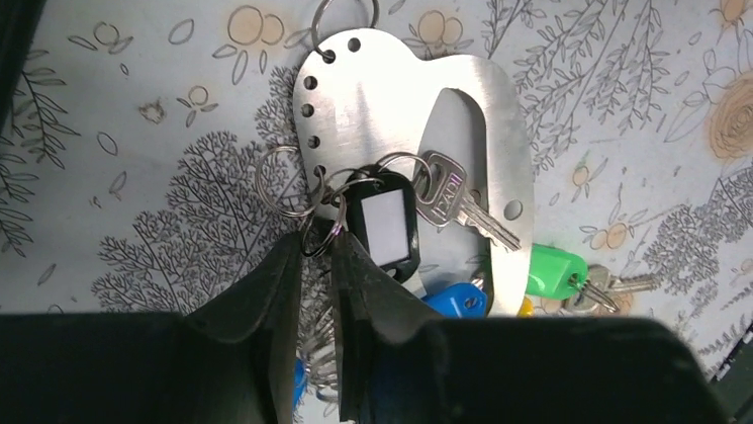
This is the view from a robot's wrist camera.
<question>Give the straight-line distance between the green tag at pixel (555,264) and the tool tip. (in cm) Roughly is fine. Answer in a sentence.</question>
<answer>The distance separating the green tag at pixel (555,264) from the fingertips is 11 cm.</answer>
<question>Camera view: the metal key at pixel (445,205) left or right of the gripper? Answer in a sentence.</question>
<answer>Relative to the end effector, the metal key at pixel (445,205) falls on the right.</answer>
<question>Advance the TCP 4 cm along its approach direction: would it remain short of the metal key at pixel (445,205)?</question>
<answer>no</answer>
